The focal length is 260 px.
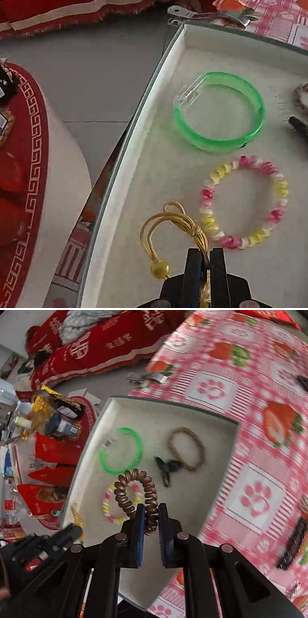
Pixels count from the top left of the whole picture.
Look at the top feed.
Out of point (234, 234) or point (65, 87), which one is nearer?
point (234, 234)

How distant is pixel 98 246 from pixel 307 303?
157mm

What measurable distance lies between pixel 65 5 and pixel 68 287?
3.783 ft

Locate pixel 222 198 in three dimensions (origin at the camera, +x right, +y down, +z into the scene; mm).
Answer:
(50, 32, 180)

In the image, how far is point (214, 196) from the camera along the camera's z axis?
18.2cm

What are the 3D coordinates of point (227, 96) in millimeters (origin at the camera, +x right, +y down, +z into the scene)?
(64, -53, 220)

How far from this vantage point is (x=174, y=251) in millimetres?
171

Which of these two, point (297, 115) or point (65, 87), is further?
point (65, 87)

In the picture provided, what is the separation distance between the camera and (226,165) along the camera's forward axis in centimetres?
18.7

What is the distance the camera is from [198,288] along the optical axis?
84 millimetres

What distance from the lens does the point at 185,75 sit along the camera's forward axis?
23.7 cm

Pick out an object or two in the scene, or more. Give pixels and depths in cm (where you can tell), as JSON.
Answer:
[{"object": "white tray", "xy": [142, 138], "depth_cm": 20.2}, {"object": "gold cord", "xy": [175, 228]}, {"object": "bead bracelet", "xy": [245, 203]}, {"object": "green bangle", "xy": [219, 112]}]

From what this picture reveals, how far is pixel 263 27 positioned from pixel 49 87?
0.922 m

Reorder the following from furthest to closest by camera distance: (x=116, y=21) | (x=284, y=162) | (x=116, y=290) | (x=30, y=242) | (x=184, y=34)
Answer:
1. (x=116, y=21)
2. (x=30, y=242)
3. (x=184, y=34)
4. (x=284, y=162)
5. (x=116, y=290)

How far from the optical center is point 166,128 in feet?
0.700

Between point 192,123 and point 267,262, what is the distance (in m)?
0.125

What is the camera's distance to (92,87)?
94.7 centimetres

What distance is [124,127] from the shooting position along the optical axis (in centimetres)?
85.5
